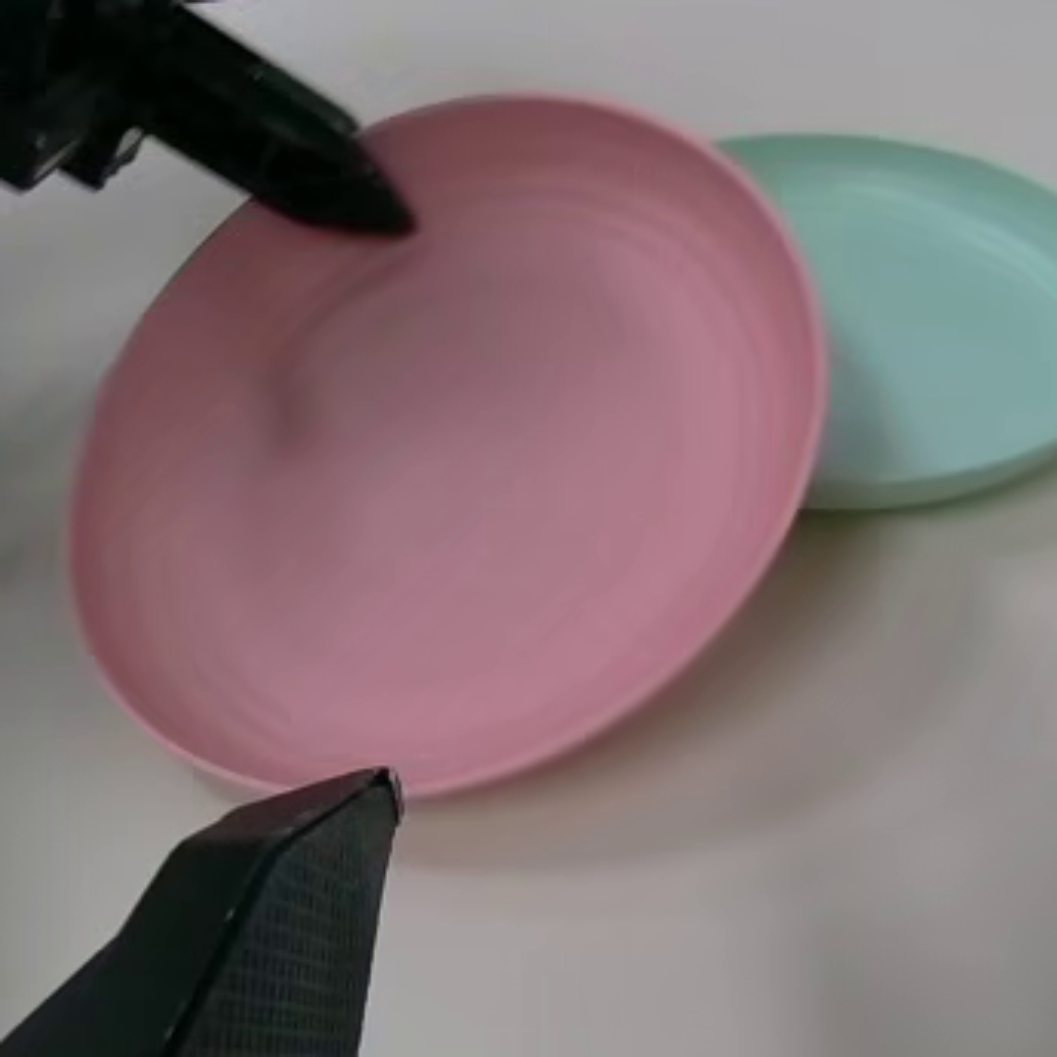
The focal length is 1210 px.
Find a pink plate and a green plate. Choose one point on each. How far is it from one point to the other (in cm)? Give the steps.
Pink plate: pixel (427, 497), depth ≈ 30.5 cm
Green plate: pixel (985, 314), depth ≈ 35.7 cm
Offset across the image ≈ 16.7 cm
Depth offset = 35.7 - 30.5 = 5.2 cm
Total distance = √(offset across the image² + depth offset²) = √(16.7² + 5.2²) = 17.5 cm
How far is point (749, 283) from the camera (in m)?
0.293
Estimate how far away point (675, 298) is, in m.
0.307
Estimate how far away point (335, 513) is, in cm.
30.5
